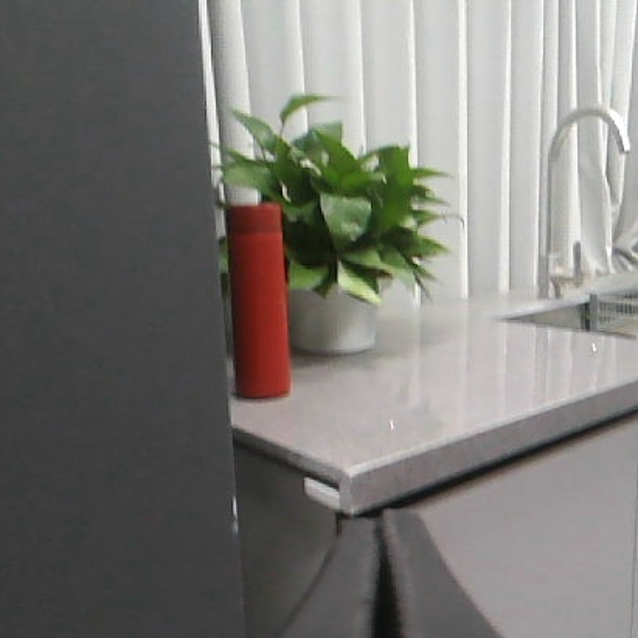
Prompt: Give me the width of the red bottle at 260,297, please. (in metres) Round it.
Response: Approximately 0.07 metres

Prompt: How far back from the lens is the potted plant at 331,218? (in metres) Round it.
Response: Approximately 1.04 metres

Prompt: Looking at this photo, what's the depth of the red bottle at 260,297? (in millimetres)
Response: Approximately 908 millimetres

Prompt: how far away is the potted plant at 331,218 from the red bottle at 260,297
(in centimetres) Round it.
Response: Approximately 19 centimetres

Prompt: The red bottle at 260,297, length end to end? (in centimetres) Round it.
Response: Approximately 24 centimetres

